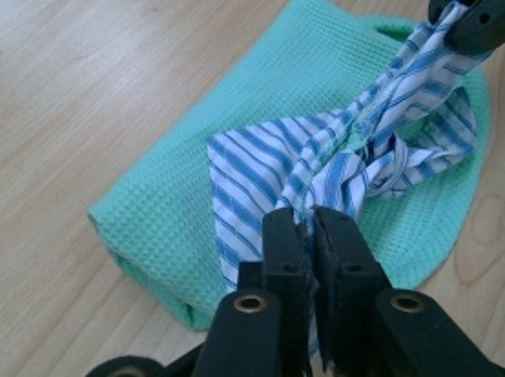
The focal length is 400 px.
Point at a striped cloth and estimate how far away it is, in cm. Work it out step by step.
Location: (283, 153)
Edge pixels: (214, 217), (460, 78)
Size in the image = √((460 - 214)² + (217 - 78)²) = 283 px
True size ≈ 10.2 cm
Distance from the camera = focal length × true size / size in the image = 400 × 10.2 / 283 = 14.4 cm
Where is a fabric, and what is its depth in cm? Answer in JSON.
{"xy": [323, 51], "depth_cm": 19.5}
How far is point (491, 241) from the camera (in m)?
0.156
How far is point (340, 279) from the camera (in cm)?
7.5
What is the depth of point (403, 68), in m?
0.139
